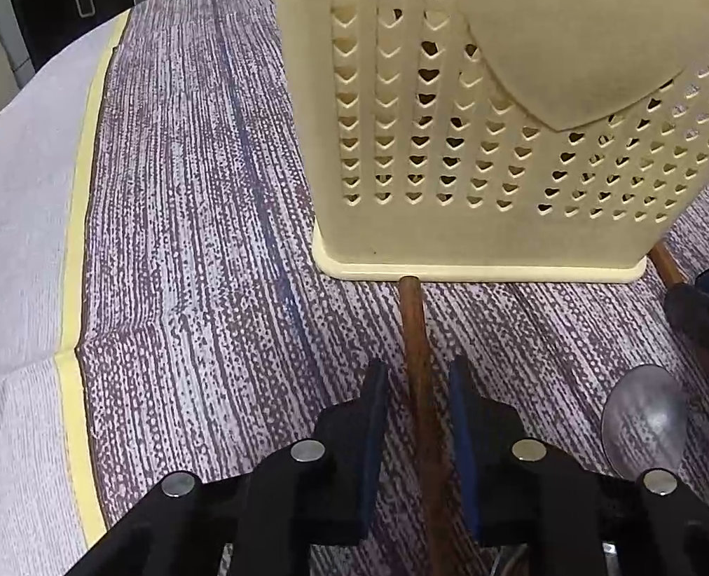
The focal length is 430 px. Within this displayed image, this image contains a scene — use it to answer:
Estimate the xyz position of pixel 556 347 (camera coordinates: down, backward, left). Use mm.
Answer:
(21, -133, -68)

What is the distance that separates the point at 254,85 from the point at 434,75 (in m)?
0.17

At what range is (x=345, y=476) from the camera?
0.07m

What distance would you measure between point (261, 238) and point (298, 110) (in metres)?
0.07

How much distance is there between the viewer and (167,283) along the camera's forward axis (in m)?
0.15

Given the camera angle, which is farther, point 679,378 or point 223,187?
point 223,187

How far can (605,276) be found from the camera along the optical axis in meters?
0.14

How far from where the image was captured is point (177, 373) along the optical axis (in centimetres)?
13.5

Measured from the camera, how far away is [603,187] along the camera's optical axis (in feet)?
0.35

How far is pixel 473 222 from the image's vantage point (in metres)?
0.12

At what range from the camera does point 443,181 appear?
4.46 inches

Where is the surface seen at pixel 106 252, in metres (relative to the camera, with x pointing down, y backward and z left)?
(-0.013, -0.162, 0.107)

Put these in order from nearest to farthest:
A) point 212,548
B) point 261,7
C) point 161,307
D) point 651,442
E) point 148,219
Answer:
point 212,548 < point 651,442 < point 161,307 < point 148,219 < point 261,7

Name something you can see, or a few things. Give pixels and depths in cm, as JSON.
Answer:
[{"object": "brown wooden chopstick", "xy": [420, 420], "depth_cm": 12.2}, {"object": "metal spoon", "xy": [644, 424], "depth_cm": 10.4}, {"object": "cream utensil holder", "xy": [522, 70], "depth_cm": 7.6}, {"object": "bench", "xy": [193, 224], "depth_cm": 16.8}]

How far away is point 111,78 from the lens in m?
0.24

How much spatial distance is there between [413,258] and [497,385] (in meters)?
0.05

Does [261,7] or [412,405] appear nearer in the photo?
[412,405]

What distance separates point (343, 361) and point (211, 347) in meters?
0.04
